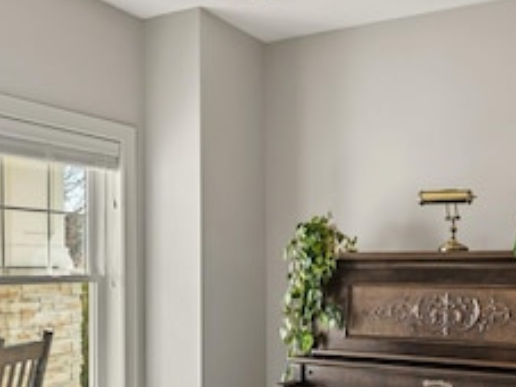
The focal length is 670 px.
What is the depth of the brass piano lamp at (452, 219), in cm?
313.8
